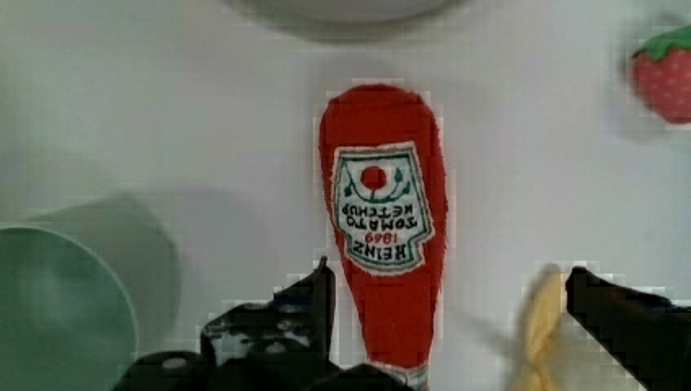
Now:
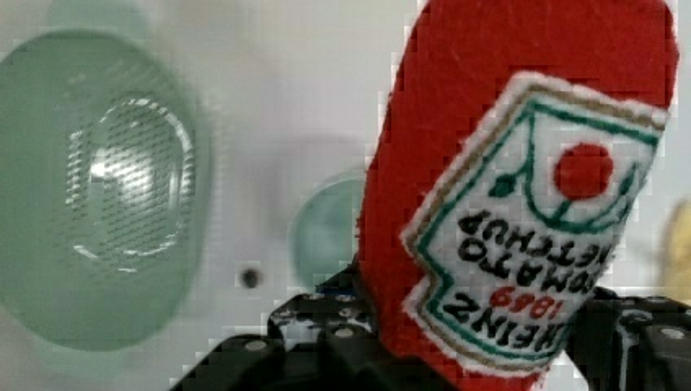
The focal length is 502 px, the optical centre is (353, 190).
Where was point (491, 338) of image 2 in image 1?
moved
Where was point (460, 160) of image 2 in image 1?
moved
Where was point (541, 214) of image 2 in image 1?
moved
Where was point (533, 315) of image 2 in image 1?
moved
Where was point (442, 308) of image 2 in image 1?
moved
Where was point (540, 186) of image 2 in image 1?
moved
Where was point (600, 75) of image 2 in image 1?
moved
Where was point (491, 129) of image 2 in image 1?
moved
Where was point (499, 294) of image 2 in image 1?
moved
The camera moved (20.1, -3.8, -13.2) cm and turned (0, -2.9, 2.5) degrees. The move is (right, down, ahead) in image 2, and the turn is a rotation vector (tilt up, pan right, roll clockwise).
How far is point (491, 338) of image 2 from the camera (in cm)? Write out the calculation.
In image 1: it moved, so can't triangulate
Depth by eye: about 11.5 cm
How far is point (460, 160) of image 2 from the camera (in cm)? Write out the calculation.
In image 1: it moved, so can't triangulate
Depth by eye: about 9.8 cm
